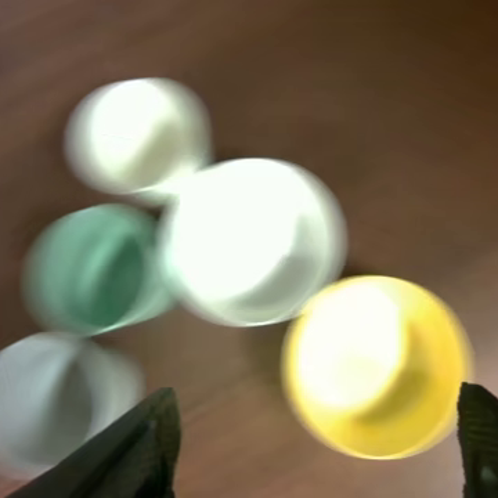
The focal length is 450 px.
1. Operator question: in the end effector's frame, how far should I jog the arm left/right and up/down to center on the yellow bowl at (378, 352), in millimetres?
Aligning the claw with the yellow bowl at (378, 352) in the tool frame takes 52 mm right and 146 mm down.
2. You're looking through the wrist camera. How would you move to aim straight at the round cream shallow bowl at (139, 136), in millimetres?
The offset is 124 mm left and 10 mm up.
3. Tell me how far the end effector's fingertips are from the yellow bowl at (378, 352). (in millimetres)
261 mm from the fingertips.
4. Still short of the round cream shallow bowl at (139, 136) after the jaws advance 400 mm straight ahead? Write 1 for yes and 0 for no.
0
